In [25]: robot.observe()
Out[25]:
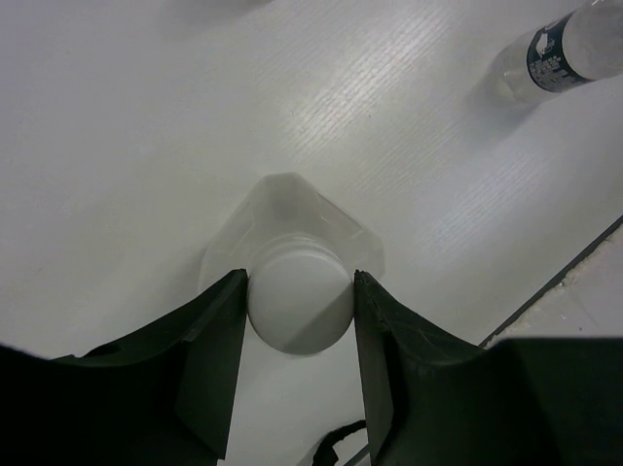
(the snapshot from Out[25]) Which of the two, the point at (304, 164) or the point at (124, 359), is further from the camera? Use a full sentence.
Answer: Looking at the point at (304, 164) and the point at (124, 359), the one further back is the point at (304, 164).
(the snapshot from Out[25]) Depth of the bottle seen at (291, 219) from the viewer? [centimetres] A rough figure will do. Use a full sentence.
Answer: The depth of the bottle seen at (291, 219) is 36 cm.
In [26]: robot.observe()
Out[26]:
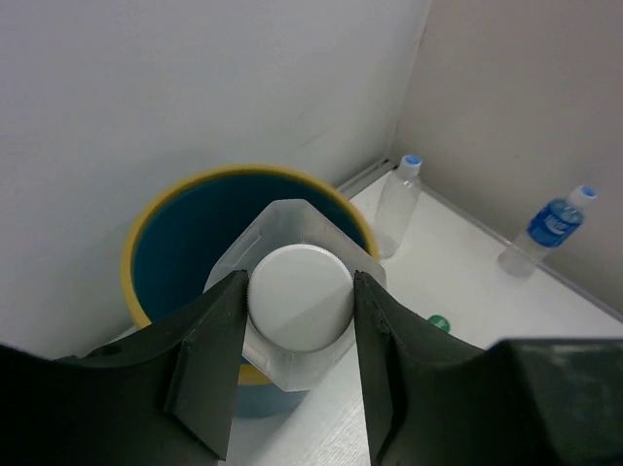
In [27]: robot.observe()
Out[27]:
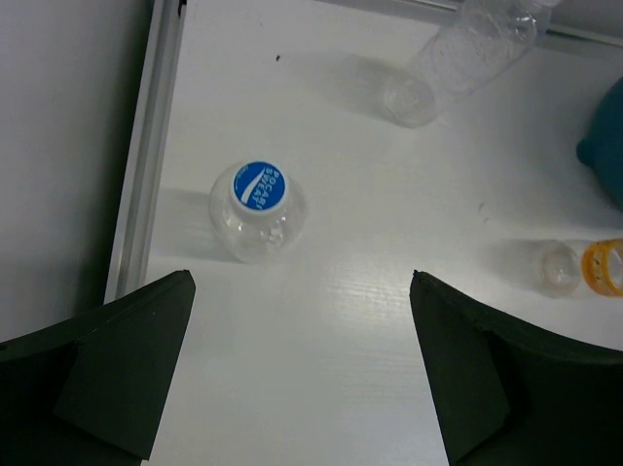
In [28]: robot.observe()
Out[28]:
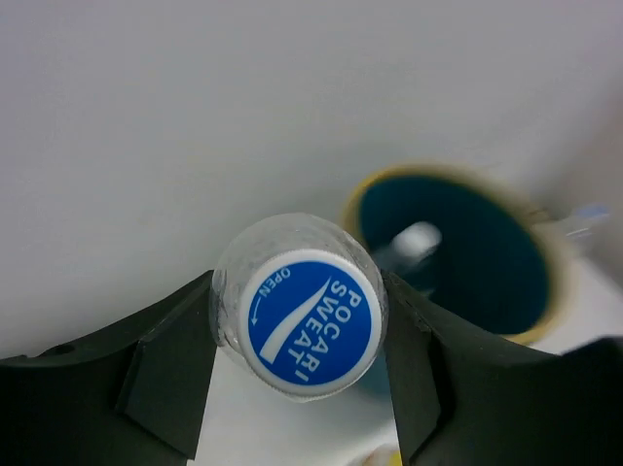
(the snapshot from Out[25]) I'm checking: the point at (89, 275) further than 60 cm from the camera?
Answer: Nope
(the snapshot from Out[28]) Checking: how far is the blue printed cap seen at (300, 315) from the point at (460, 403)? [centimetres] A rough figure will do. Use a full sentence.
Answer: A string stretched from the blue printed cap seen at (300, 315) to the point at (460, 403) would measure 4 cm.
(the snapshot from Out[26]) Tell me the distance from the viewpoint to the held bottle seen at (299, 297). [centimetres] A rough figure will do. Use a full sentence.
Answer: The z-distance from the camera to the held bottle seen at (299, 297) is 13 cm.
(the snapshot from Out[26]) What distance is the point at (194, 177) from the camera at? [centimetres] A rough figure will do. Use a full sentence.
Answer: The estimated depth of the point at (194, 177) from the camera is 42 cm.
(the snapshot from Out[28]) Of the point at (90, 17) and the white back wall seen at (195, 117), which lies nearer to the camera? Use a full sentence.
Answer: Between the point at (90, 17) and the white back wall seen at (195, 117), the one more in the foreground is the point at (90, 17).
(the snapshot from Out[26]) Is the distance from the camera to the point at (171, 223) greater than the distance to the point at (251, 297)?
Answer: Yep
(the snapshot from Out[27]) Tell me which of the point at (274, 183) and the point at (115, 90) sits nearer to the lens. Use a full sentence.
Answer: Weighing the point at (274, 183) against the point at (115, 90) for camera distance, the nearer is the point at (274, 183).
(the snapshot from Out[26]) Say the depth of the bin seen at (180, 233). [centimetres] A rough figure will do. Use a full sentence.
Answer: The estimated depth of the bin seen at (180, 233) from the camera is 43 cm.
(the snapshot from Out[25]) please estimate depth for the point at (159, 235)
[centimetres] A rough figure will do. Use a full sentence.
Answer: Along the camera's viewing axis, the point at (159, 235) is 34 cm out.
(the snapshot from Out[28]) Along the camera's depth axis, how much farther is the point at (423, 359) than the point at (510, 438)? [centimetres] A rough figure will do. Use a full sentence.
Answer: From the viewpoint, the point at (423, 359) is farther than the point at (510, 438) by approximately 3 cm.
